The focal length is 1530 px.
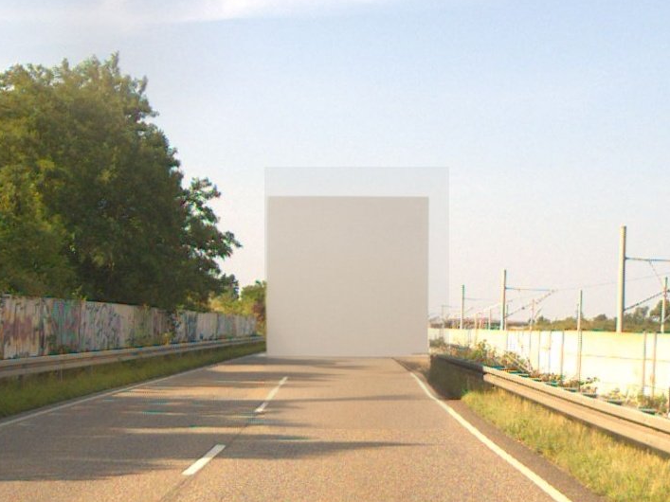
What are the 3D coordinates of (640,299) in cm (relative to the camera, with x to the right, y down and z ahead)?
(1360, 208, 6773)

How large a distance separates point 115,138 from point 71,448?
4531 centimetres

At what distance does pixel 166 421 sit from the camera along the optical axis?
2437 cm

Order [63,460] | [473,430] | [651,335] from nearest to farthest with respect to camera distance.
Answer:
1. [63,460]
2. [473,430]
3. [651,335]

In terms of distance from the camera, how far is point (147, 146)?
2731 inches

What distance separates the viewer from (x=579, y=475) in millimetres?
16142

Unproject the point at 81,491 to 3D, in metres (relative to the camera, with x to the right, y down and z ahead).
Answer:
(-2.33, 2.10, 14.04)

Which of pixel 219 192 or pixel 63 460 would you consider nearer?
pixel 63 460

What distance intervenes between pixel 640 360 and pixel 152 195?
20833 millimetres

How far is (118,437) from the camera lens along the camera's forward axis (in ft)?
69.3

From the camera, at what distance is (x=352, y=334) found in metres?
31.8

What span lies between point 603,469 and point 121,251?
1852 inches

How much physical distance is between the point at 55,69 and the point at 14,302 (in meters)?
24.2

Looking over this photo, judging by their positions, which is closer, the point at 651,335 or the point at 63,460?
the point at 63,460

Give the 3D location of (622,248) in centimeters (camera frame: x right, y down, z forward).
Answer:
(1277, -10, 6768)

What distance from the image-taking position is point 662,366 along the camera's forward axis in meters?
56.5

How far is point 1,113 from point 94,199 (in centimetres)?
461

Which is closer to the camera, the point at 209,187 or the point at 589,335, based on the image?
the point at 589,335

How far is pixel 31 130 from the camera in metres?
58.7

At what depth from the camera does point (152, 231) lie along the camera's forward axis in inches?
2437

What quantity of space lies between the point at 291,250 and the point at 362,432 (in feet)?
31.3

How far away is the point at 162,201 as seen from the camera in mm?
63104

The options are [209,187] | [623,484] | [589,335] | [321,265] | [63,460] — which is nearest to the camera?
[623,484]
